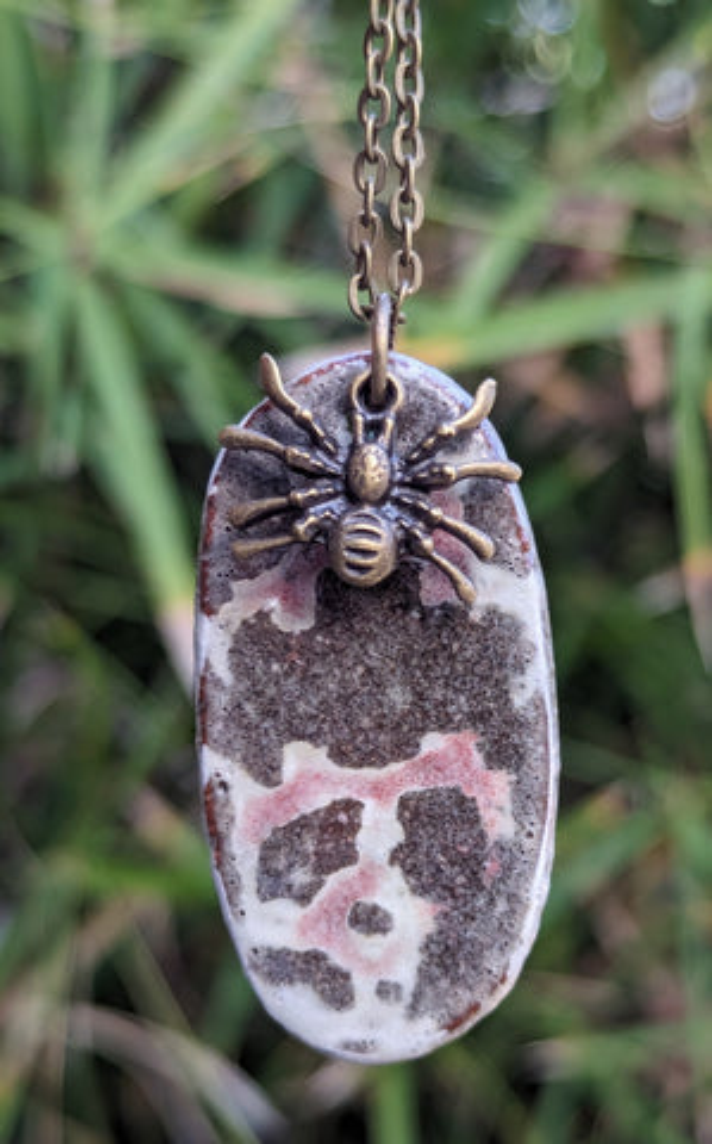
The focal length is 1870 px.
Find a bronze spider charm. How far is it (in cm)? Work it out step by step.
Position in the image: (367, 487)
Endpoints: (222, 444), (517, 480)
Span in pixels = √((517 − 222)² + (480 − 444)²) = 297 px
True span ≈ 1.9 cm
Distance = focal length × true span / span in pixels = 1870 × 1.9 / 297 = 12.0 cm
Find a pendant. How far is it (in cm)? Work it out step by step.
Position in the image: (377, 706)
Endpoints: (358, 353), (391, 1059)
Span in pixels = √((391 − 358)² + (1059 − 353)²) = 707 px
True span ≈ 4.5 cm
Distance = focal length × true span / span in pixels = 1870 × 4.5 / 707 = 11.9 cm
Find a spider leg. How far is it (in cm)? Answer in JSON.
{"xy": [279, 451], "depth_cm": 11.6}
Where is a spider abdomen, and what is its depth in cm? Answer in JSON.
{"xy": [363, 546], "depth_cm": 11.4}
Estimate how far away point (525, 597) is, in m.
0.117
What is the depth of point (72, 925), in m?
0.168
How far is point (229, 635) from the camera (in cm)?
11.9
